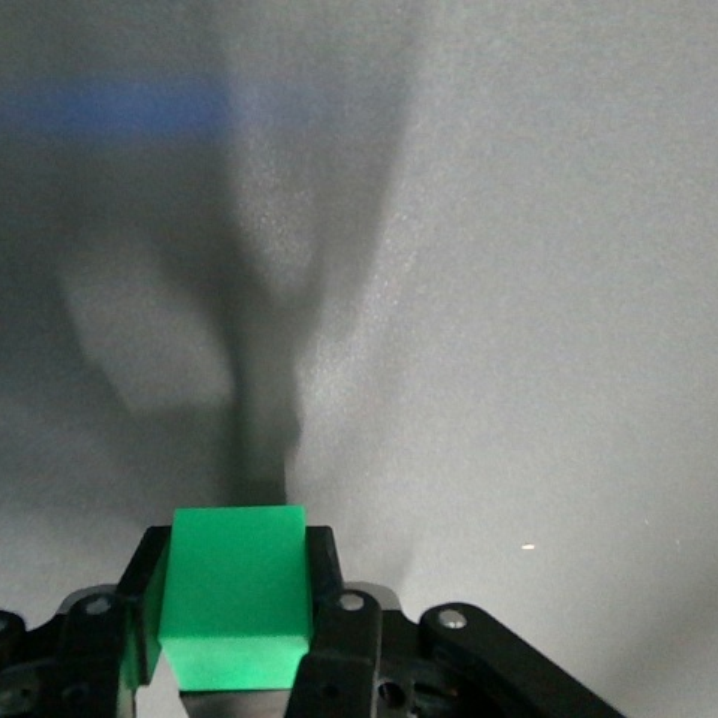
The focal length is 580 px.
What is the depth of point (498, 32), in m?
0.10
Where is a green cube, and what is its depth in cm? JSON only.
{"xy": [237, 605], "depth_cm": 12.7}
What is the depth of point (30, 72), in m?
0.10
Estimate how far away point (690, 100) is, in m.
0.12
